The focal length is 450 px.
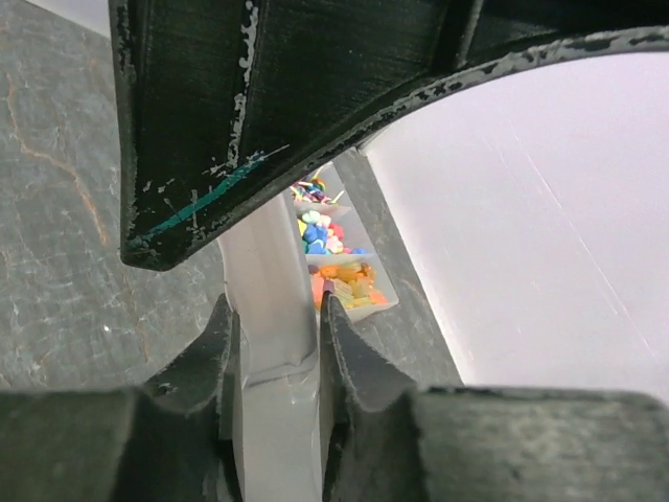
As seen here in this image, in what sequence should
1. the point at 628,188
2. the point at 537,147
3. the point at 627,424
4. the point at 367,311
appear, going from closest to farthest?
1. the point at 627,424
2. the point at 367,311
3. the point at 628,188
4. the point at 537,147

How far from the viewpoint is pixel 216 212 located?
102 mm

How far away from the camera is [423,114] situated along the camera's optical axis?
0.86 meters

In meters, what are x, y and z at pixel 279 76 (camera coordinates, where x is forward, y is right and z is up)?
(0.087, -0.011, 0.034)

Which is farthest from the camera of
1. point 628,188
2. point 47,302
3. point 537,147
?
point 537,147

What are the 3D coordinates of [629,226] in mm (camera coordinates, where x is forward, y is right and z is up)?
(631, 387, 32)

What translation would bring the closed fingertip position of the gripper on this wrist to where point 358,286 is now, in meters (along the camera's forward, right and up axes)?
(0.419, 0.044, -0.026)

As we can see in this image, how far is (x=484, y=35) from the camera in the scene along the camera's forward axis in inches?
3.35

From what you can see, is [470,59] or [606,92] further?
[606,92]

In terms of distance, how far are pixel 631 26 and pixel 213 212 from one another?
0.09m

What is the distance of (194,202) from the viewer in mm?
100

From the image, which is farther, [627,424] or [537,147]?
[537,147]

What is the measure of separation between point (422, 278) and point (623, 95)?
0.38 metres

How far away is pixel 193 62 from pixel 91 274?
1.064 feet

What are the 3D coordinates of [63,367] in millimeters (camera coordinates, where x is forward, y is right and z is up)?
(301, -192, -83)

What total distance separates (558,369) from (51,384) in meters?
0.63

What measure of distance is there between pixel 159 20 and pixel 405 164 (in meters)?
0.82

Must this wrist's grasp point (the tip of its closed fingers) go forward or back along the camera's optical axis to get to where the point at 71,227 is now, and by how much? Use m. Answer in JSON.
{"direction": "forward", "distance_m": 0.212}

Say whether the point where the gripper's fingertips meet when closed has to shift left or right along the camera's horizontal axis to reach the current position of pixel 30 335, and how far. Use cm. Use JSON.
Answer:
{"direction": "left", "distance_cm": 19.7}

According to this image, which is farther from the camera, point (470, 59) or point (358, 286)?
point (358, 286)

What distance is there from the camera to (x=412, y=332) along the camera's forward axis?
67.8cm

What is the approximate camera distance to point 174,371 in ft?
0.27

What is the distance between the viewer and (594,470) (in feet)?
0.10

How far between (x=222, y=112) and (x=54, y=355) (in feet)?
0.96

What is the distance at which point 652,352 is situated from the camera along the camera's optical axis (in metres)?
0.60

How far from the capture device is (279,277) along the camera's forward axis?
129 millimetres

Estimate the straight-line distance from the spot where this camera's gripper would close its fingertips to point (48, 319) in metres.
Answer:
0.25
